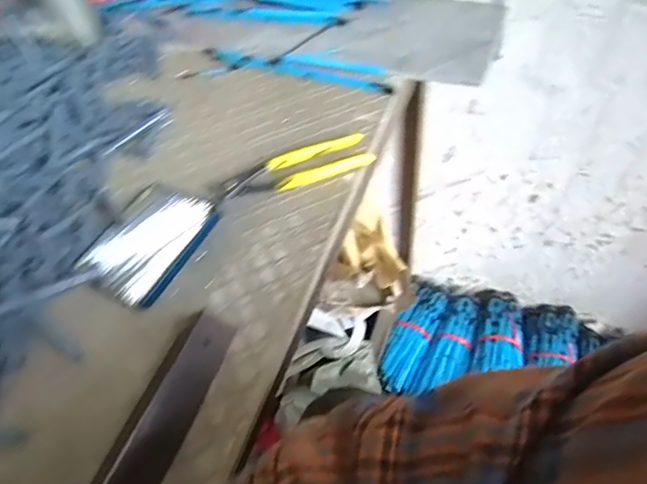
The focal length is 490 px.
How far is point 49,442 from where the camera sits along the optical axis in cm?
38.6

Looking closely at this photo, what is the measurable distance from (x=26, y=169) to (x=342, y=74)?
0.388 meters

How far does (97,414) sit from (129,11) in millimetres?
643

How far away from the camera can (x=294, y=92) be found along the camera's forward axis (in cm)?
63.1

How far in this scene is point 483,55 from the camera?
2.044 feet

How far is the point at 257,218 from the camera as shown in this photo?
494 mm

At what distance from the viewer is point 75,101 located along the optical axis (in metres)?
0.622

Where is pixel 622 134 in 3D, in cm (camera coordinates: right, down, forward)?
(48.2, -17.4, 79.4)

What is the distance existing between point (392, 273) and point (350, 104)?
47.5cm

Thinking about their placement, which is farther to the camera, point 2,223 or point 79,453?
point 2,223

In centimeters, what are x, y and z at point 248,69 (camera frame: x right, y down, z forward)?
(-10.3, -23.6, 67.1)

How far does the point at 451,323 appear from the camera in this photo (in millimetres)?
1151

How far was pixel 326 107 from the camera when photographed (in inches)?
23.97

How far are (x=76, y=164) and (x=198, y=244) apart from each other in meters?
0.197

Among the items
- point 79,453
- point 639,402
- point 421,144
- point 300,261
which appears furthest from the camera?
point 421,144

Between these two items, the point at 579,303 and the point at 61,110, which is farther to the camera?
the point at 579,303

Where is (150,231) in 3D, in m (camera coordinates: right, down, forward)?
(-0.173, -0.010, 0.491)

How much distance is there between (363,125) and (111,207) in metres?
0.297

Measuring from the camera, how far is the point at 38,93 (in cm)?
61.1

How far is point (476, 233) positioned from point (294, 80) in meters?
0.616

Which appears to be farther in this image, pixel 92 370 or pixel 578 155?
pixel 578 155

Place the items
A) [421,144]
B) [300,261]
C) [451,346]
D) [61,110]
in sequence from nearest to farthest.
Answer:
[300,261] → [61,110] → [421,144] → [451,346]

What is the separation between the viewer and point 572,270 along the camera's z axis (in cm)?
106.1
